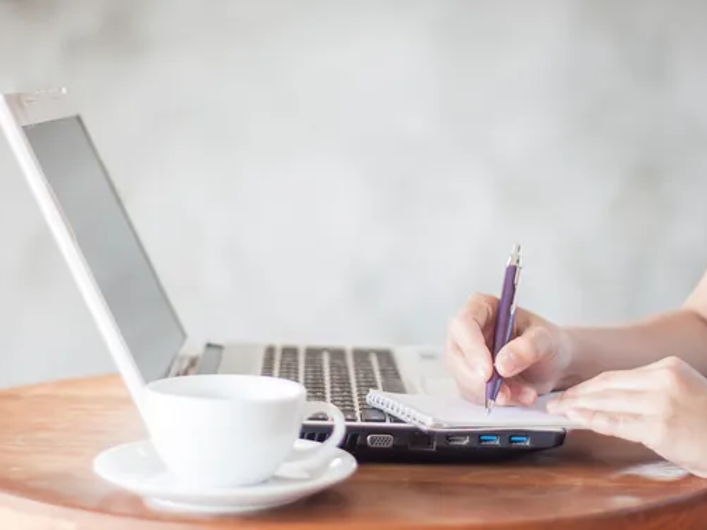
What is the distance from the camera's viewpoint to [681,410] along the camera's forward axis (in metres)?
0.91

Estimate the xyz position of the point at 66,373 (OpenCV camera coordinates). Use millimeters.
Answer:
(-513, 194, 2087)

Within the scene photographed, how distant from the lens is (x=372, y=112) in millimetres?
2082

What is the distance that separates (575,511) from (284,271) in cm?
133

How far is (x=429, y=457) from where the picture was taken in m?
0.96

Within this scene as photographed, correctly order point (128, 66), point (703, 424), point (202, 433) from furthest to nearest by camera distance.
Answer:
point (128, 66)
point (703, 424)
point (202, 433)

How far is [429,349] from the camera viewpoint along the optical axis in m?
1.45

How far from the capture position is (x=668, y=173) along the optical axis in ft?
6.96

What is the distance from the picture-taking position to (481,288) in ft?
6.96

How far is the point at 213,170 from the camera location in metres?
2.06

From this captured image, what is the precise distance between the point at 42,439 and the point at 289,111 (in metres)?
1.16

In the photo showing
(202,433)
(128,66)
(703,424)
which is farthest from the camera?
(128,66)

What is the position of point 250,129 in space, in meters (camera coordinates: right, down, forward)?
(-0.18, -0.24, 2.06)

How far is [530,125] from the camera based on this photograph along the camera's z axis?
2.10 metres

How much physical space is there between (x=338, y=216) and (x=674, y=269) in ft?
2.04

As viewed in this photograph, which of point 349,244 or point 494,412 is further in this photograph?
point 349,244

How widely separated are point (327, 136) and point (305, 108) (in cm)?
6

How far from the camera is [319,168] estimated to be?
2084 millimetres

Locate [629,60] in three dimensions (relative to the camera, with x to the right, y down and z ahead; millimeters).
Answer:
(496, -367, 2097)

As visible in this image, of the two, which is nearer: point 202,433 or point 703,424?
point 202,433

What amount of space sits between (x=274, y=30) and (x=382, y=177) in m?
0.32

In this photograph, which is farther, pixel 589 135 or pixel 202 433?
pixel 589 135

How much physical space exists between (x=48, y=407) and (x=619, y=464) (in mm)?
546
